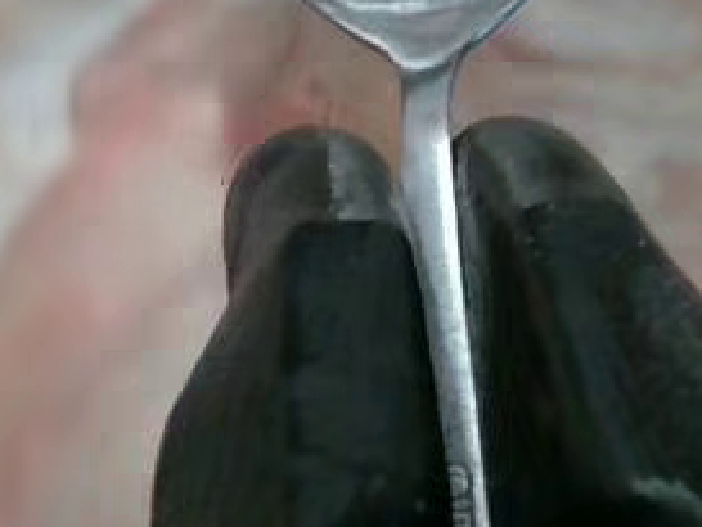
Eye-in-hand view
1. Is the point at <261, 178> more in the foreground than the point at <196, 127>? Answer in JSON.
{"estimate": true}
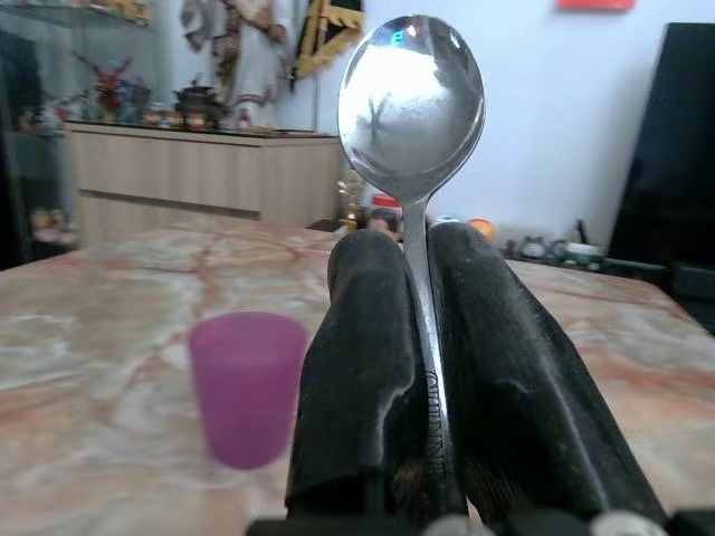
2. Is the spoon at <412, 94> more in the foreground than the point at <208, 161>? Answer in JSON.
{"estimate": true}
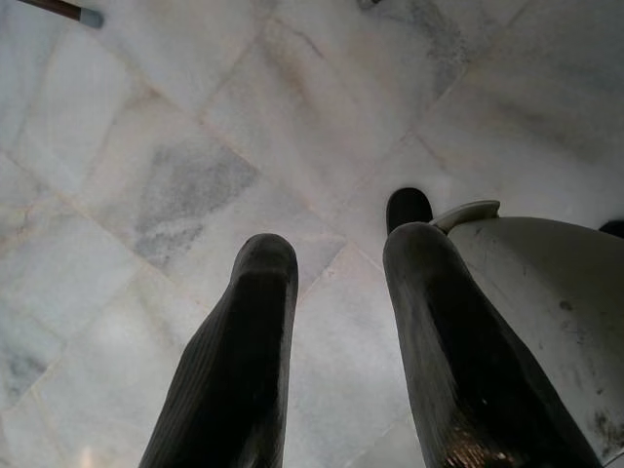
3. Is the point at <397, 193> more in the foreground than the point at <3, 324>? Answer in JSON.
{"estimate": true}
